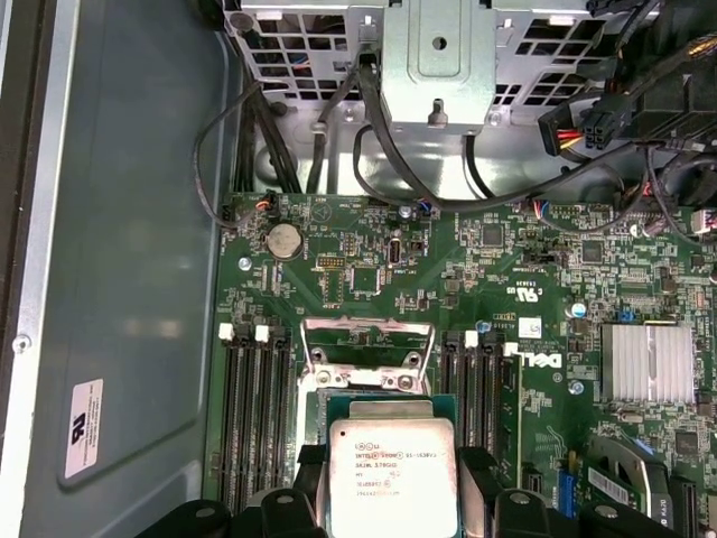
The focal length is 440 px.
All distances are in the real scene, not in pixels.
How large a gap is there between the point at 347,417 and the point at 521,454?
0.149m

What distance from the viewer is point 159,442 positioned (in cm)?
20.6

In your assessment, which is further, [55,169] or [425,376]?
[425,376]

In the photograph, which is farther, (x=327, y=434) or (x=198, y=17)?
(x=198, y=17)

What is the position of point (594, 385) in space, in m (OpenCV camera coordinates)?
(0.135, 0.063, 0.251)

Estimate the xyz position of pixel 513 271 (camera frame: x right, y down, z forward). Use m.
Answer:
(0.091, -0.002, 0.260)

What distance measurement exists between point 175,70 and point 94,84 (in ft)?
0.223

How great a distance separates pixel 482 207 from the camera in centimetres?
25.7

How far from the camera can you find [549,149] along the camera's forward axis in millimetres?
236

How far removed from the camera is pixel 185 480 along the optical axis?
240 millimetres

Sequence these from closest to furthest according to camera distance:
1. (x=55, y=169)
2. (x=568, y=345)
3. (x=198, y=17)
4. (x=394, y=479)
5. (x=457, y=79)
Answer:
(x=55, y=169)
(x=394, y=479)
(x=457, y=79)
(x=198, y=17)
(x=568, y=345)

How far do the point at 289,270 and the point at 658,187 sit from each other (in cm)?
21.7

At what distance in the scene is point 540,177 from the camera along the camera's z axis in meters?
0.279

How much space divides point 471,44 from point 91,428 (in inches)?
8.36

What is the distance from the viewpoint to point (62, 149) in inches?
4.75

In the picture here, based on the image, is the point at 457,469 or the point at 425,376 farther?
the point at 425,376

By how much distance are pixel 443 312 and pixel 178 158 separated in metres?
0.164

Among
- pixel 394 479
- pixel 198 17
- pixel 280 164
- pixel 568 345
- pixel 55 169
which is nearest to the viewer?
pixel 55 169

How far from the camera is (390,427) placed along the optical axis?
14.5 cm

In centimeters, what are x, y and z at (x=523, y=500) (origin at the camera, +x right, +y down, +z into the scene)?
(3.9, 5.3, 10.4)

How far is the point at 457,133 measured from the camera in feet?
0.642

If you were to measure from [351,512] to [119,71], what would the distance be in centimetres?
17.6

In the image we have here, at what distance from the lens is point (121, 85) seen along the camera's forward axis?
0.166 metres
